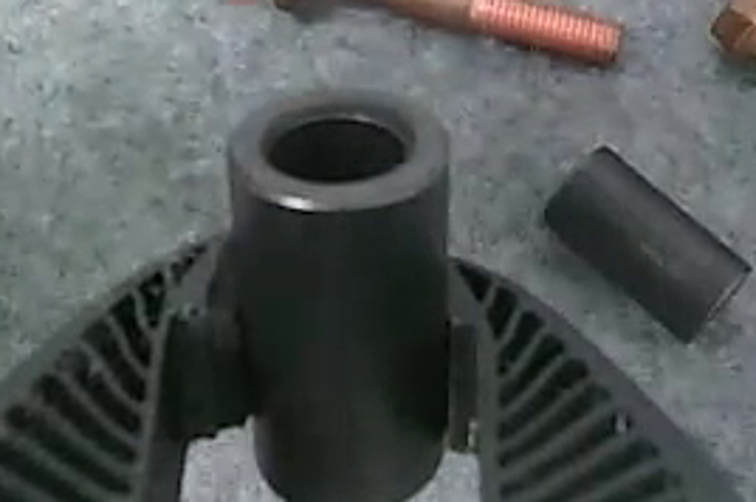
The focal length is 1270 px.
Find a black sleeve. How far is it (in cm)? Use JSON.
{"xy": [337, 272], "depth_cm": 10.9}
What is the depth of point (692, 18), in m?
0.255
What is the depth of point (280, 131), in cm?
11.8
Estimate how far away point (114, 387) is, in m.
0.105
